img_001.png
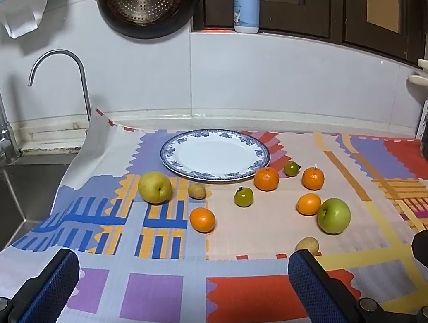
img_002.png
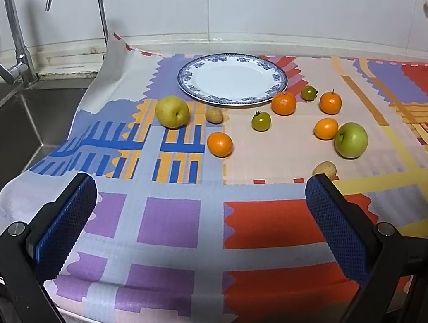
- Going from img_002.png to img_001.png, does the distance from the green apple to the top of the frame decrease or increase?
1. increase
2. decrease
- 1
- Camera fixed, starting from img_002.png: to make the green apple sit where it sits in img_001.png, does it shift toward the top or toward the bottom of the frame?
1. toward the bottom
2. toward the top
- 1
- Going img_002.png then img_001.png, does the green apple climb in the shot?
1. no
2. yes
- 1
